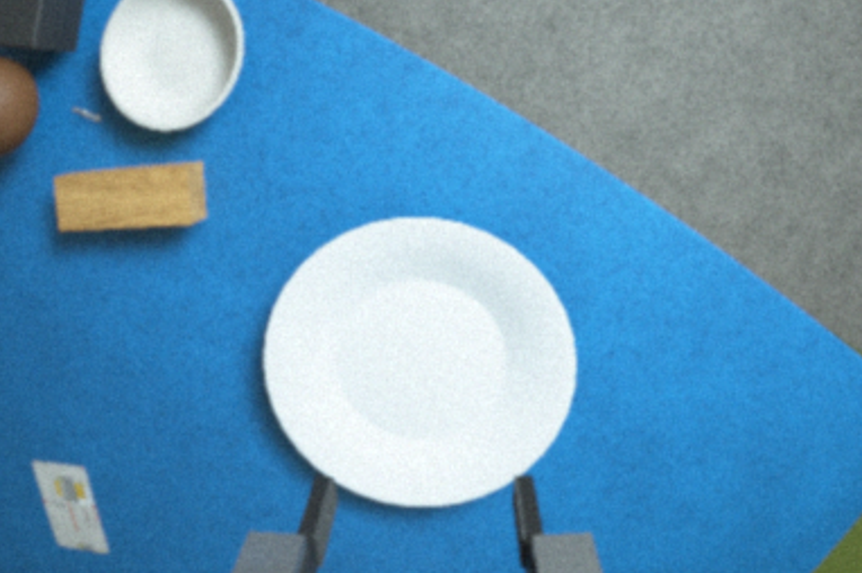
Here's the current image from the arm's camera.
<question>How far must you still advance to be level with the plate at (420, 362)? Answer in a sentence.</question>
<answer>It's 21.9 cm.</answer>
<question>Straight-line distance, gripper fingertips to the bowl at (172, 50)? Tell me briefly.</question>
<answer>31.7 cm in a straight line.</answer>
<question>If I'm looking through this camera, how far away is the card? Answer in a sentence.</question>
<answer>It's roughly 46.1 cm from the lens.</answer>
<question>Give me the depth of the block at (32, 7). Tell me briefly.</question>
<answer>Looks like 30.7 cm.</answer>
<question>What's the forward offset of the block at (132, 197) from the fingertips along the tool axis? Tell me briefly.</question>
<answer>Looks like 20.4 cm.</answer>
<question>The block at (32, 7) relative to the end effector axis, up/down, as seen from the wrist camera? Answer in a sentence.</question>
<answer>Go 17.8 cm up.</answer>
